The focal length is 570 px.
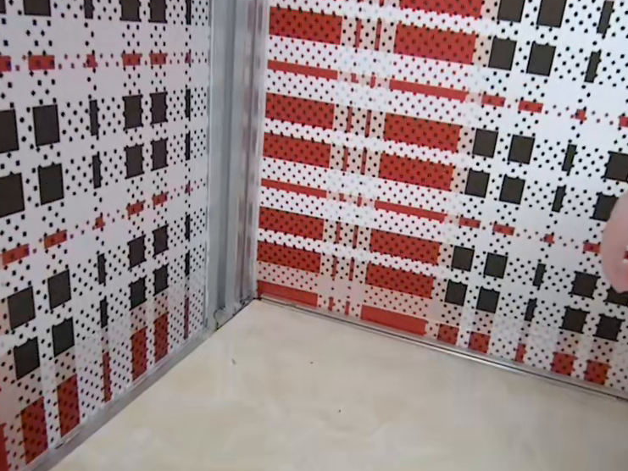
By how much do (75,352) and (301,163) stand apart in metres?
0.251

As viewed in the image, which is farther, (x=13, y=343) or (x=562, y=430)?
(x=562, y=430)

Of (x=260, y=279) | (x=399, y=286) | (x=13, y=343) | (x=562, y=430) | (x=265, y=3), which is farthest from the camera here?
(x=260, y=279)

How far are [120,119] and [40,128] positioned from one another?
0.072 metres

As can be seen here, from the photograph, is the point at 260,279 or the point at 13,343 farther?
the point at 260,279

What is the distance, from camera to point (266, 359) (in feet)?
1.510

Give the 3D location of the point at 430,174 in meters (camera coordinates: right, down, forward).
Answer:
(0.108, -0.050, 0.512)

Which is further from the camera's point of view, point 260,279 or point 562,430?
point 260,279

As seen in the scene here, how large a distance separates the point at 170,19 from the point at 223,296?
24.7cm

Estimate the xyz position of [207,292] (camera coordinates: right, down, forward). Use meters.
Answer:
(-0.102, 0.055, 0.572)

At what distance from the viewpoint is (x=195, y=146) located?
517 mm

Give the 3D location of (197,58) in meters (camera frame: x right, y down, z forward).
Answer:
(-0.094, -0.136, 0.498)

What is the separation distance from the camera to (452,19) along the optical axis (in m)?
0.470

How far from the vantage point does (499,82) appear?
471 millimetres

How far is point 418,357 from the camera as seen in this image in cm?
48.2

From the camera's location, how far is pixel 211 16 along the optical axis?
506 millimetres

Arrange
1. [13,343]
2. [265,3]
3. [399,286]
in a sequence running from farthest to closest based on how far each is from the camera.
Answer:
[399,286] → [265,3] → [13,343]

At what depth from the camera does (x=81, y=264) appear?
16.19 inches

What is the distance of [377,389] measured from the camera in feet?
1.417

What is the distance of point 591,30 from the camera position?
436mm

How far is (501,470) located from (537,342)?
0.193 m

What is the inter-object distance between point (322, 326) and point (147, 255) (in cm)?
16.1

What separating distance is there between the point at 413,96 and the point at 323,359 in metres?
0.224
